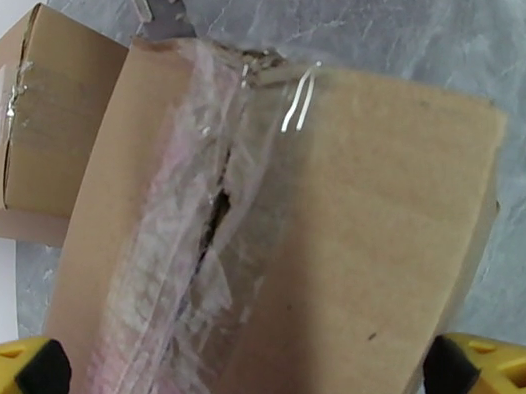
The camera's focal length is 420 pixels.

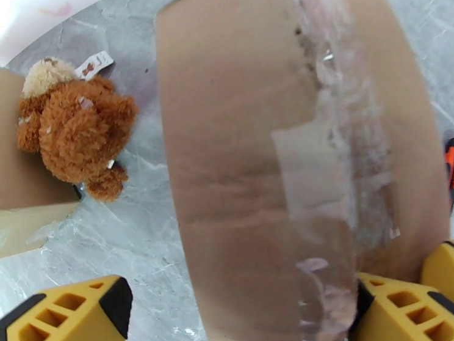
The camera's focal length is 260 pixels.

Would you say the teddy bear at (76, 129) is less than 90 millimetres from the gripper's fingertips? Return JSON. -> {"estimate": false}
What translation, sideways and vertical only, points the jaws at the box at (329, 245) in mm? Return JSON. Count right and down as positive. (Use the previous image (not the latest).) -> {"right_mm": 18, "down_mm": -16}
